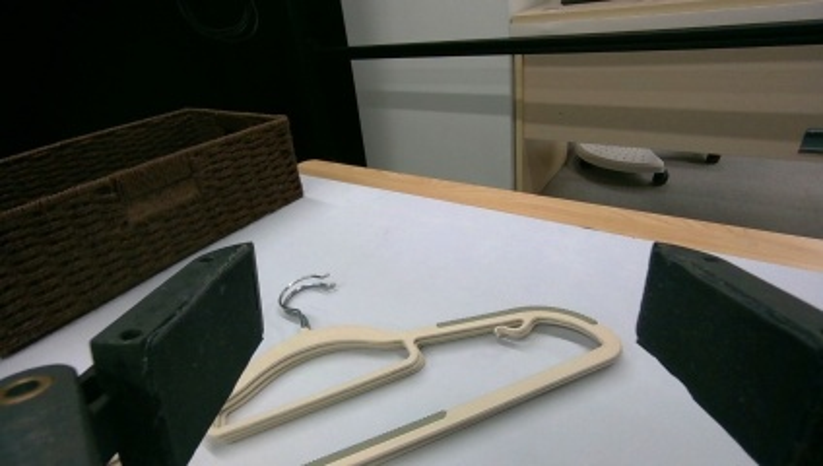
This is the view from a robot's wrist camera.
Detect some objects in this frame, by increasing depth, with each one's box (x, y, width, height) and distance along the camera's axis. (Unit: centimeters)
1. beige clothes hanger: [208, 307, 413, 157], 33.6 cm
2. brown wicker basket: [0, 109, 303, 246], 40.9 cm

